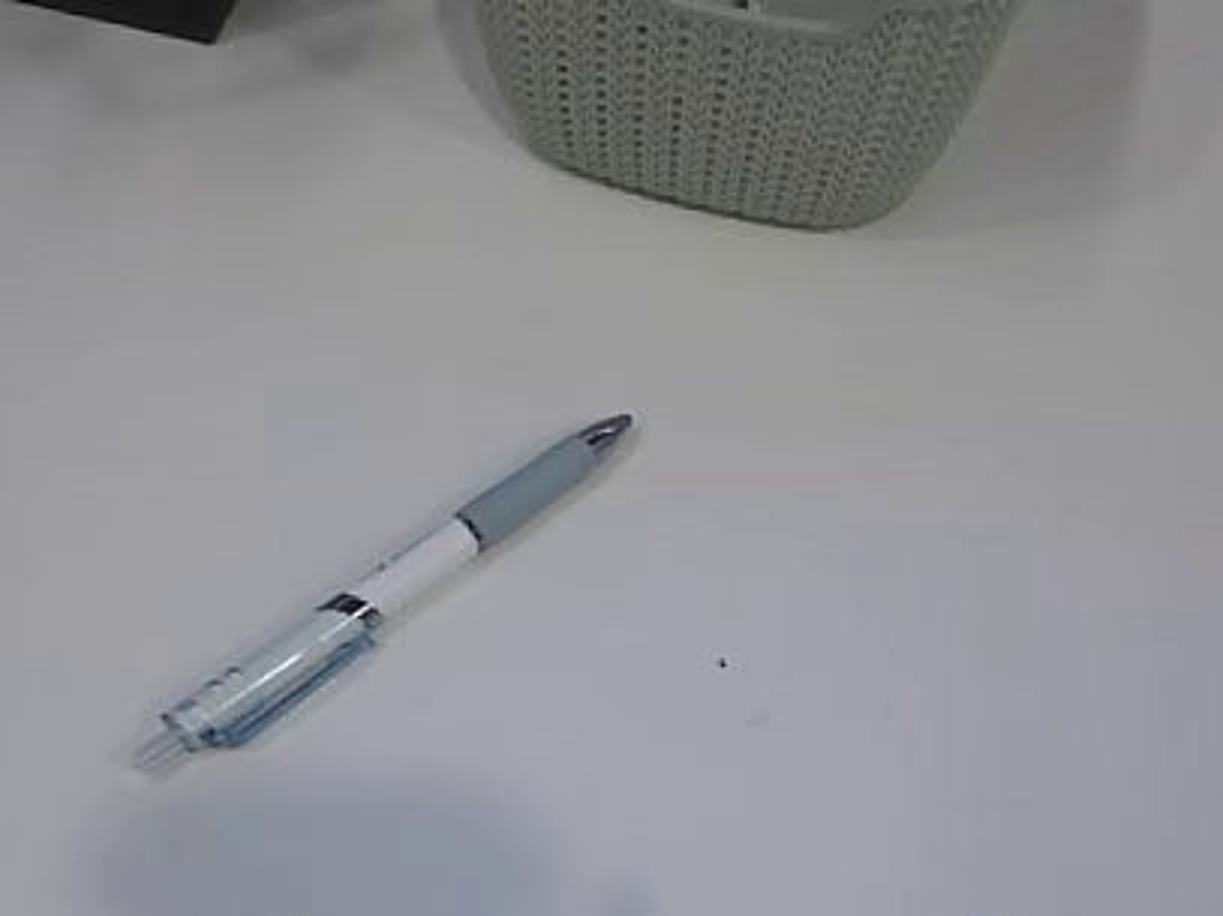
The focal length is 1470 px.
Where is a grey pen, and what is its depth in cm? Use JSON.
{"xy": [338, 632], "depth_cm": 34.1}
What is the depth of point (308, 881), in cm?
32.1
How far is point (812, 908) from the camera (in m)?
0.33
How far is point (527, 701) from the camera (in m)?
0.35
